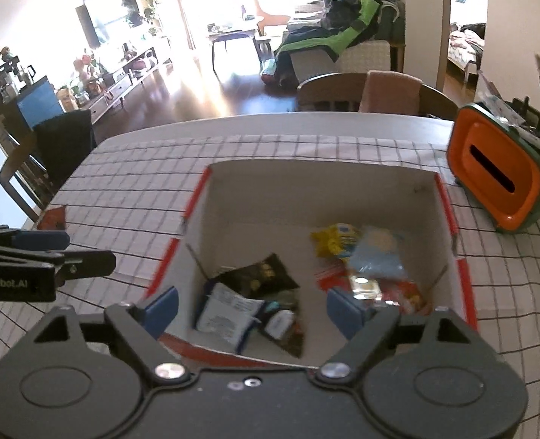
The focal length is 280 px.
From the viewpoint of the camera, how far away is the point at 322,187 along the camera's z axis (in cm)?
33.2

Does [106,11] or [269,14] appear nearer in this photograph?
[106,11]

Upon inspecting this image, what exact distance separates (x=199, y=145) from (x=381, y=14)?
5.745ft

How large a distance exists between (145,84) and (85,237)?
3798 mm

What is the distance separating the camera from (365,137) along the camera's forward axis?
1.679 feet

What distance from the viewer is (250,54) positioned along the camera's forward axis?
339.4cm

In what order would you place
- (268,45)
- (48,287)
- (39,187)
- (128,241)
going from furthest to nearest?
(268,45), (39,187), (128,241), (48,287)

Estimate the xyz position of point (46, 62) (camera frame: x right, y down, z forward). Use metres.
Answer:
(-2.226, -1.629, 1.814)

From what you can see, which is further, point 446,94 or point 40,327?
point 446,94

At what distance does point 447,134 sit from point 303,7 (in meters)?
4.308

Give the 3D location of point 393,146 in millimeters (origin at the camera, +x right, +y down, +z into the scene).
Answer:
(236, -139, 485)

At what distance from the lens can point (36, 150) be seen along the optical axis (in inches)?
35.96

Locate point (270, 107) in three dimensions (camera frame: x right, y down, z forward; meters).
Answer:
(0.013, -0.982, 2.328)

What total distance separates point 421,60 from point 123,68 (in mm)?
3253

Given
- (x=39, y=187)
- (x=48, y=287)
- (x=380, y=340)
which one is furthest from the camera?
(x=39, y=187)

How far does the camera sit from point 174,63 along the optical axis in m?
3.807

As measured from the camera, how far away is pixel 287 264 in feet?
1.147

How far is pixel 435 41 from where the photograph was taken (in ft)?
4.823

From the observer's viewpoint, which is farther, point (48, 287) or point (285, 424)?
point (48, 287)

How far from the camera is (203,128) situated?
24.17 inches

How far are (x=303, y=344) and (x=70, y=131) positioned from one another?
1.305m

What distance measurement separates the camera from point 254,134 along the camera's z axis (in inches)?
22.24

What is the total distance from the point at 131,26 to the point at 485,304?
462.2 centimetres
